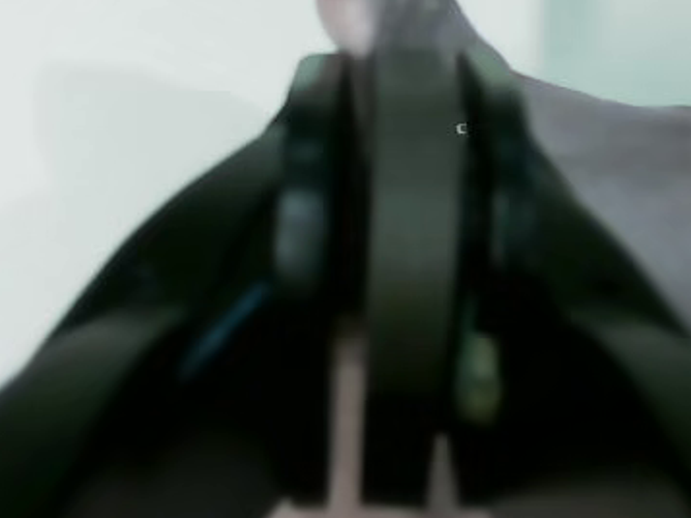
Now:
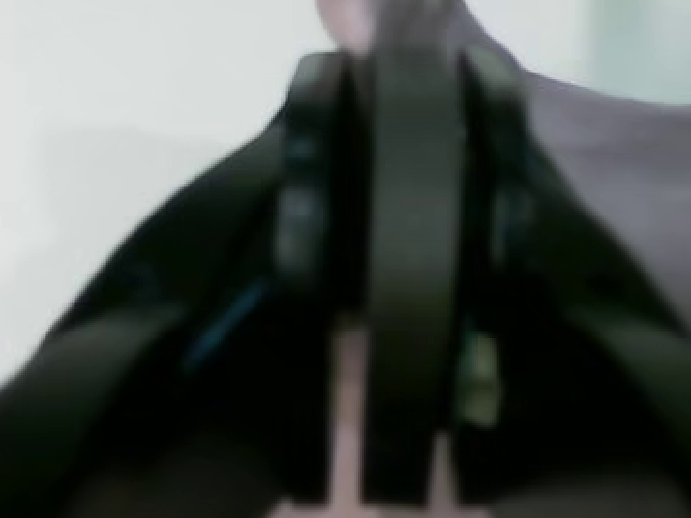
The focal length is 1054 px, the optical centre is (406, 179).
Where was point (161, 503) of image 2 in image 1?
on the gripper
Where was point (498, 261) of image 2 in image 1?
on the gripper
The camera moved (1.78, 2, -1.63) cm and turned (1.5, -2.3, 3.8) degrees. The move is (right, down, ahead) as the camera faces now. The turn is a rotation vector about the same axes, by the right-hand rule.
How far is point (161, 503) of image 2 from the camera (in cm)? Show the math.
Same point in image 1: it moves with the camera, so can't triangulate
Estimated depth ≈ 8.0 cm
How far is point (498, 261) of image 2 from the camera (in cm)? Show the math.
Same point in image 1: it moves with the camera, so can't triangulate
Estimated depth ≈ 9.3 cm
